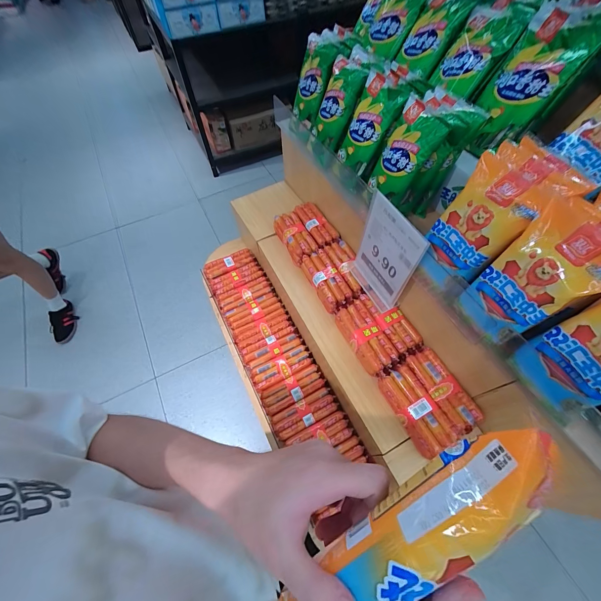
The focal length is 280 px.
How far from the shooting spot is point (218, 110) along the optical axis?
7.442 feet

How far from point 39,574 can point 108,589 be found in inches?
2.06

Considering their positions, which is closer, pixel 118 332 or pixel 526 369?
pixel 526 369

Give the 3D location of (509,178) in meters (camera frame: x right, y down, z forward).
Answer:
(0.282, -0.164, 0.379)

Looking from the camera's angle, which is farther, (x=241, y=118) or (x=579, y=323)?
(x=241, y=118)

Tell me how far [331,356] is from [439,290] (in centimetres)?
29.0

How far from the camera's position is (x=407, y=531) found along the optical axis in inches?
5.96

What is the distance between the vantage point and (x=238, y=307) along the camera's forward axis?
0.870 m

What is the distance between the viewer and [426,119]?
47.2 centimetres

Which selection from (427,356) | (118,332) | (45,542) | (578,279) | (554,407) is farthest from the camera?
(118,332)

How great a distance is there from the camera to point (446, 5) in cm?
54.9

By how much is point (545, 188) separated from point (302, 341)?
0.601 m

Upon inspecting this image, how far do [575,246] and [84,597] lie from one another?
21.67 inches

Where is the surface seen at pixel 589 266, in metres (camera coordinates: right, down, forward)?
(0.337, -0.040, 0.328)

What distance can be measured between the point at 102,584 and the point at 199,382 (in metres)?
1.499

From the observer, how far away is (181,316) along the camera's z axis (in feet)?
6.356

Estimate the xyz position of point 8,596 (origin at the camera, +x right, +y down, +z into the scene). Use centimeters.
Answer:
(-15.8, 16.1, 15.3)

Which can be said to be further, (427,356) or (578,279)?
(427,356)

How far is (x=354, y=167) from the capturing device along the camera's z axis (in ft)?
2.043

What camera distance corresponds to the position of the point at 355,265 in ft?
2.286

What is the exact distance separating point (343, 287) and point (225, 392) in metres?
1.161

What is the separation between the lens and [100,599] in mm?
189

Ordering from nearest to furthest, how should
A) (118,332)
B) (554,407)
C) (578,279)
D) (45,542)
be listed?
(45,542), (578,279), (554,407), (118,332)
